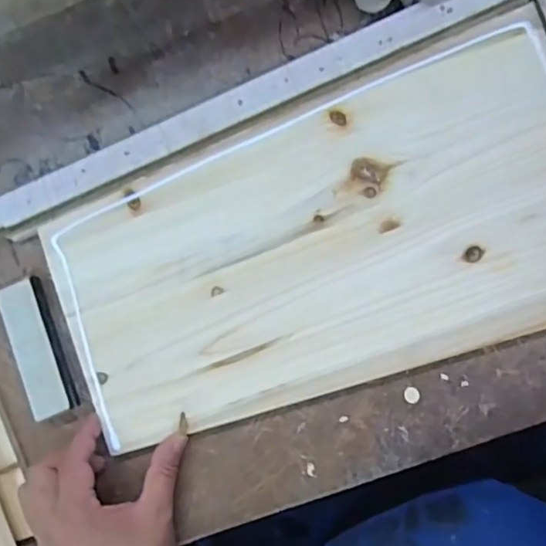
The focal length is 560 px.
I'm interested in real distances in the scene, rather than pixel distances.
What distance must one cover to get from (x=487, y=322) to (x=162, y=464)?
0.889 ft

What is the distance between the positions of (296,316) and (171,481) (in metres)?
0.161

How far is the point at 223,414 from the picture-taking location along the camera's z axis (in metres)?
0.437

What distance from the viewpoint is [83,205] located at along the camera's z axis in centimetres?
49.2

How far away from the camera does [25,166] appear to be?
20.60 inches

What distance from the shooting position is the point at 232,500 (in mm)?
430

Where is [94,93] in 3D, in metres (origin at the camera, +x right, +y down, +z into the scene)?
(-0.145, -0.145, 0.519)

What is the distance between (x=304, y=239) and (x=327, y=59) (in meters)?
0.142

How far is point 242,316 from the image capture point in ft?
1.480

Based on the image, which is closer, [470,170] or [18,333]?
[470,170]

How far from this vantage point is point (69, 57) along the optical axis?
0.530m

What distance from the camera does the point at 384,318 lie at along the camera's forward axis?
42.4 centimetres

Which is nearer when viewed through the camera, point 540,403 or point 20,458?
point 540,403

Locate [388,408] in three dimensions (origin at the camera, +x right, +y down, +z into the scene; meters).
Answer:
(0.090, 0.106, 0.422)

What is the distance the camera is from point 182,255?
18.44 inches

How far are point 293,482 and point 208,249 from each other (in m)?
0.197

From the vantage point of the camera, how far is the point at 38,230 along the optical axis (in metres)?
0.498

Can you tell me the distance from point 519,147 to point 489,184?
0.036 meters

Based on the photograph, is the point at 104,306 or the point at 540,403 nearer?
the point at 540,403

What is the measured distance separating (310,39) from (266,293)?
210 millimetres

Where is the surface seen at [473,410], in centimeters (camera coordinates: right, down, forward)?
(15.4, 10.5, 40.8)
